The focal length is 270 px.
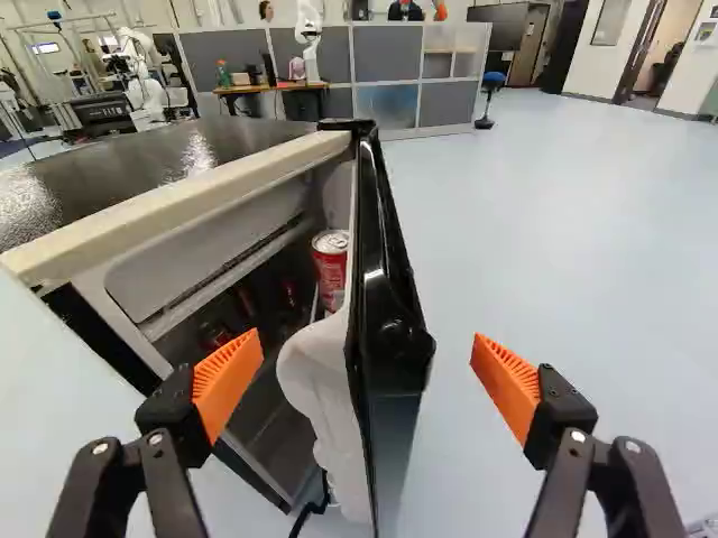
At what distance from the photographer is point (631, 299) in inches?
49.16

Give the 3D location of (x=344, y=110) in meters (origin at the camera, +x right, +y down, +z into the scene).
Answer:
(-0.318, -2.095, 3.227)

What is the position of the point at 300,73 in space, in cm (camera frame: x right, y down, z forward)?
(-71.6, -210.7, 265.2)

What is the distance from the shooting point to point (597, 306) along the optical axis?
1.220 metres

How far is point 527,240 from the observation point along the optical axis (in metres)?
1.659

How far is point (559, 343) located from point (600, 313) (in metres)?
0.321

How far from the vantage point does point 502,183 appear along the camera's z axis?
2395 mm

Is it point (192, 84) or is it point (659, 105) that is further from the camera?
point (659, 105)

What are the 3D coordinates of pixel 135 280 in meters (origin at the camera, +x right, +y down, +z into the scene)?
(-0.267, -0.002, 0.298)

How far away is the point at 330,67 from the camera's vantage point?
2.938 metres

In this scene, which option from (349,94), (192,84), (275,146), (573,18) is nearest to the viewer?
(275,146)

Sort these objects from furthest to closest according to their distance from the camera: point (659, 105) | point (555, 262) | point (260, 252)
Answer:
point (659, 105) → point (555, 262) → point (260, 252)

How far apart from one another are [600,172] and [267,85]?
334.6 centimetres

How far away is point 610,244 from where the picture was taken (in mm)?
1605

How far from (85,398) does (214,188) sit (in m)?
1.175

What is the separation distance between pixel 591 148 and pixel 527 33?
196.40 inches

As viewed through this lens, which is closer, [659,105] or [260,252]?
[260,252]

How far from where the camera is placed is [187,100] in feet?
7.697

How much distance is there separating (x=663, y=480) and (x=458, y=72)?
4.391 metres

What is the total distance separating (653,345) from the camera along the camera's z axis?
3.428 ft

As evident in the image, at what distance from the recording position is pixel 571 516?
7.8 centimetres

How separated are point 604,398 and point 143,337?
1.236 m

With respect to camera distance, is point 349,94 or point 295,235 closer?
point 295,235
